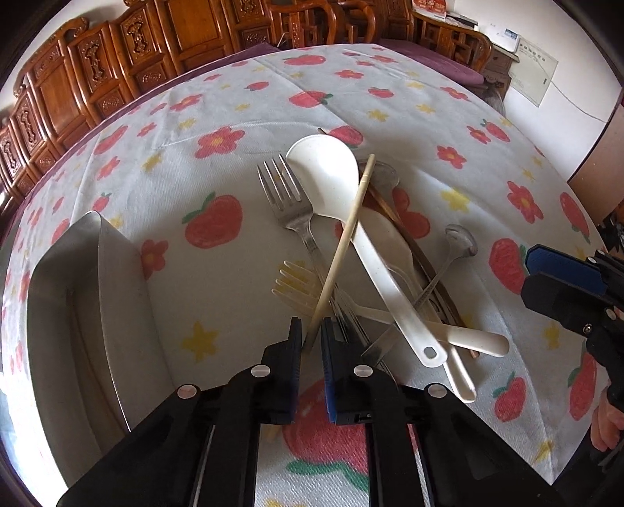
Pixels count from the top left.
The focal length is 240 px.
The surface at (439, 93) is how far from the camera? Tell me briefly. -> The depth is 26.4 cm.
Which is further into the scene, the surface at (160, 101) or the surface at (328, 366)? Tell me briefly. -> The surface at (160, 101) is the farther one.
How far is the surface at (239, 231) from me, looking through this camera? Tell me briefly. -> It's roughly 16.3 cm from the lens.
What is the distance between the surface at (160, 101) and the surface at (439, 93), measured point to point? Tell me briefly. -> Estimated: 48.0 cm.
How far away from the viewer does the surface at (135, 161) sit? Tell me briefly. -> Approximately 21.7 cm.
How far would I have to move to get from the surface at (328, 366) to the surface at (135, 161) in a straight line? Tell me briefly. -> approx 31.1 cm
